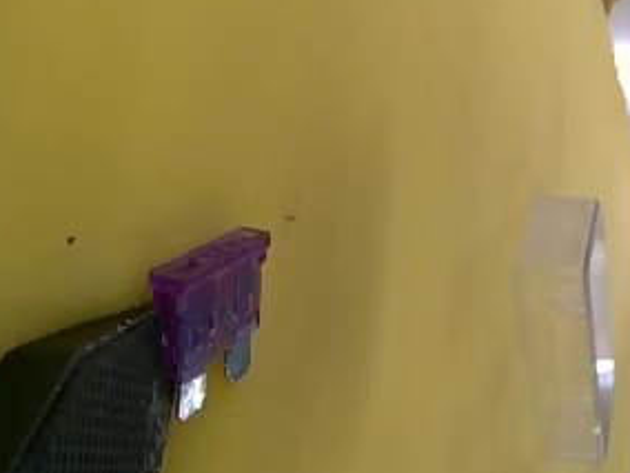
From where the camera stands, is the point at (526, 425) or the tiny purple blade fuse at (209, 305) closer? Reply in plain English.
From the camera's viewpoint, the closer of the point at (526, 425) and the tiny purple blade fuse at (209, 305) is the tiny purple blade fuse at (209, 305).
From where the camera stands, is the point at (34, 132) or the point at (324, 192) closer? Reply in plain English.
From the camera's viewpoint, the closer of the point at (34, 132) and the point at (324, 192) is the point at (34, 132).
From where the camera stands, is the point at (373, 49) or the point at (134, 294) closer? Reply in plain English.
From the camera's viewpoint, the closer of the point at (373, 49) and the point at (134, 294) is the point at (134, 294).
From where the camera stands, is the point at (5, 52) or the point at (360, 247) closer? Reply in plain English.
From the camera's viewpoint, the closer of the point at (5, 52) and the point at (360, 247) is the point at (5, 52).
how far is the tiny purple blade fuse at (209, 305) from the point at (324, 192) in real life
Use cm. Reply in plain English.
Measured point to point, the point at (324, 192) and the tiny purple blade fuse at (209, 305) are 4.4 cm apart.
